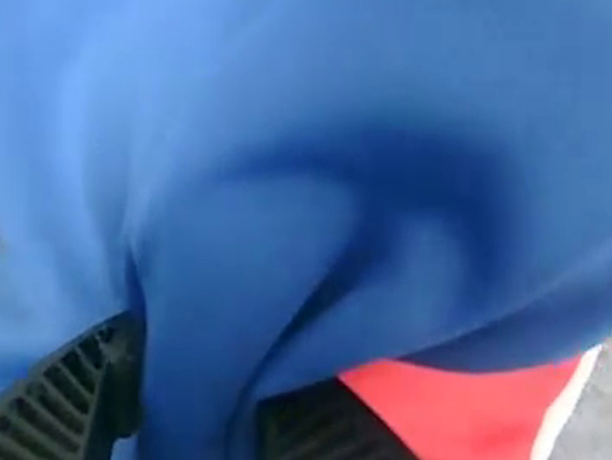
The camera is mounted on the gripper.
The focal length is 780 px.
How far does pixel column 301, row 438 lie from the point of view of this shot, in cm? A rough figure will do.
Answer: 10
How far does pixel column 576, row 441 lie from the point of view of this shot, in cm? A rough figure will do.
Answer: 33
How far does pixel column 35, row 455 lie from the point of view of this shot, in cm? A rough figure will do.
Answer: 9
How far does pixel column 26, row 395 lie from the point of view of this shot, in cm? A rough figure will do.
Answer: 10
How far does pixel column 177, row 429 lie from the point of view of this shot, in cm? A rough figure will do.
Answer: 12
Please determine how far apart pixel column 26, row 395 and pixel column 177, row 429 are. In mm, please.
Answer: 28
